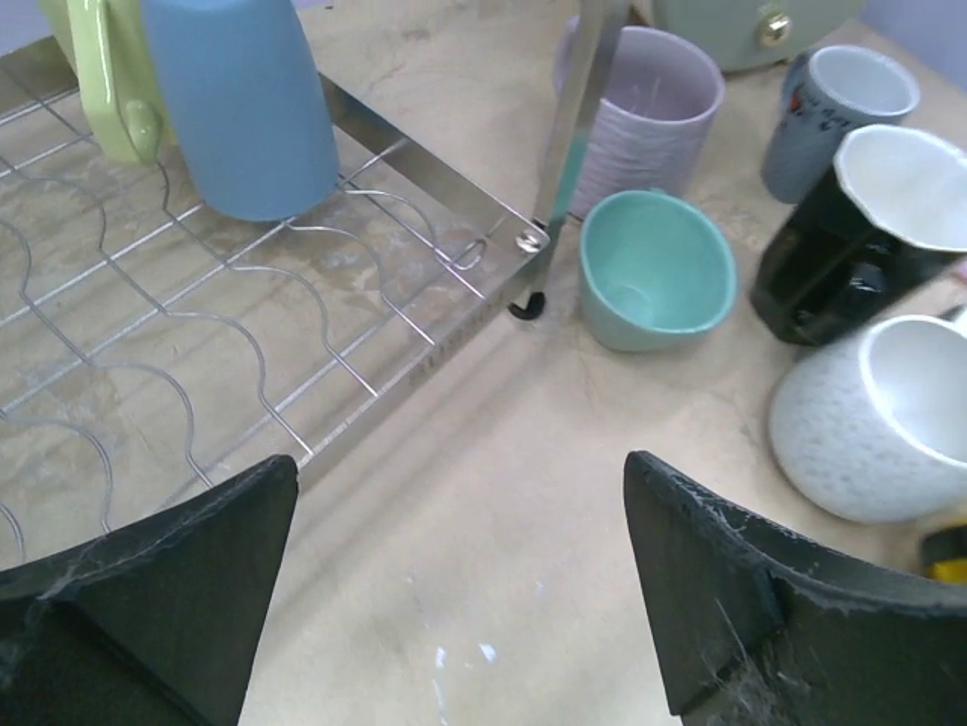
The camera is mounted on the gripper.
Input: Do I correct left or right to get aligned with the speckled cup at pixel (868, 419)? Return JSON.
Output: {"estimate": "right"}
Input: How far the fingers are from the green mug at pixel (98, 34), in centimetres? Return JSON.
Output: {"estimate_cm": 26.1}
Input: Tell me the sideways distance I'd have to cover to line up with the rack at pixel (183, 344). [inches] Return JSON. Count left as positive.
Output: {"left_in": 6.3}
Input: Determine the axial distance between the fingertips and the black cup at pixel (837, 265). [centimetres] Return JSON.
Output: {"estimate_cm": 15.4}
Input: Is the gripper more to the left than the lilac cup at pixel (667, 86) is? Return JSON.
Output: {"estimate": true}
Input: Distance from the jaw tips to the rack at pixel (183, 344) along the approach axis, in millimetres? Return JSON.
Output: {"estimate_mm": 147}
